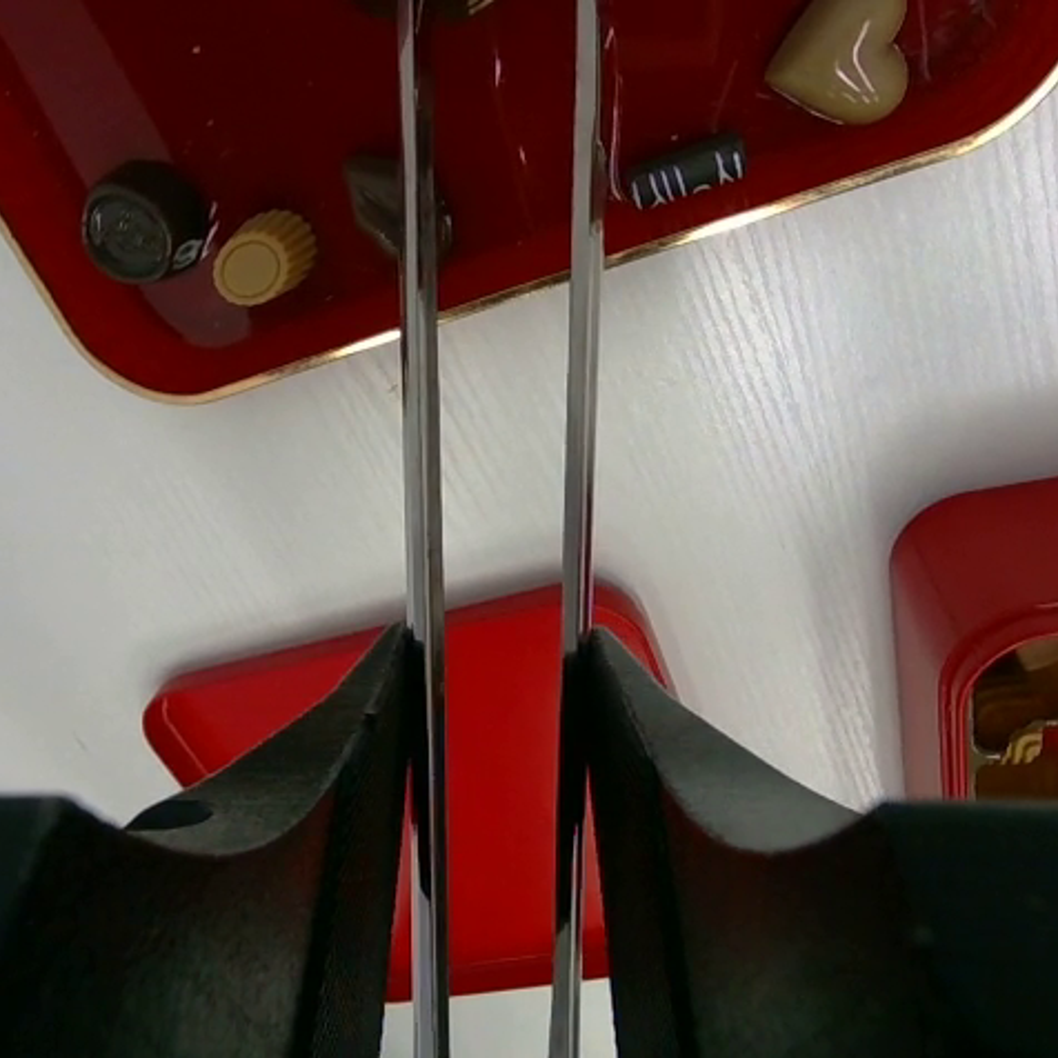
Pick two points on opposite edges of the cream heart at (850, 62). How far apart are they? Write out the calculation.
Physical size ≈ 2.7 cm
Opposite edges: (772, 62), (905, 62)
Size in the image = 905 - 772 = 133 px
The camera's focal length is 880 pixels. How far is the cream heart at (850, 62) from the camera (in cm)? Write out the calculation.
Distance = focal length · physical size / size in the image = 880 · 2.7 / 133 = 17.9 cm
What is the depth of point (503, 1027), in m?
0.408
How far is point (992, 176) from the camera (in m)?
0.194
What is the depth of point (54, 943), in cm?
3.2
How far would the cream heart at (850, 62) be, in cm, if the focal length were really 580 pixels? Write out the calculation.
Distance = focal length · physical size / size in the image = 580 · 2.7 / 133 = 11.8 cm
